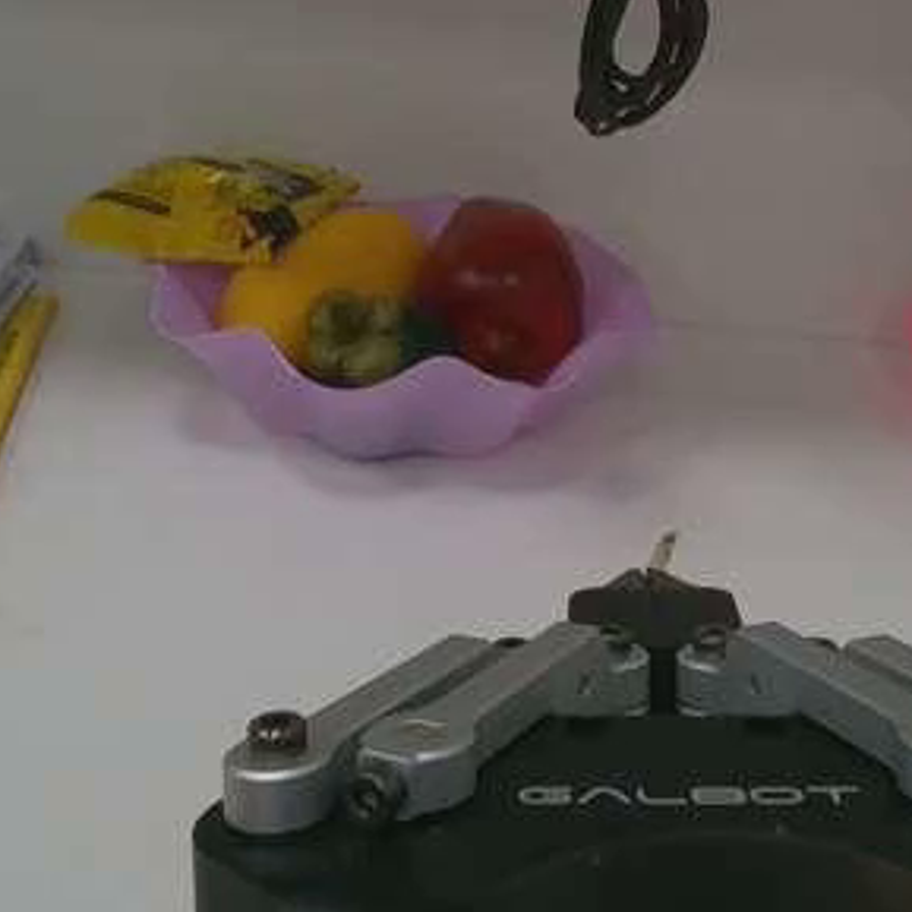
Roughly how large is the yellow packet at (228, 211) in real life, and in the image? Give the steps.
Real span ≈ 10.6 cm
Endpoints: (77, 211), (329, 211)
Apparent span = 329 - 77 = 252 px
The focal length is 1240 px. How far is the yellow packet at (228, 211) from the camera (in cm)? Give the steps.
Distance from the camera = focal length · real span / apparent span = 1240 · 10.6 / 252 = 52.2 cm
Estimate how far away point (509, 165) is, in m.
0.622
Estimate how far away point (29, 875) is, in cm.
29.1
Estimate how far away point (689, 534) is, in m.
0.465
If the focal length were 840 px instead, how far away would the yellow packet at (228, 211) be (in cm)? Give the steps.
Distance from the camera = focal length · real span / apparent span = 840 · 10.6 / 252 = 35.3 cm
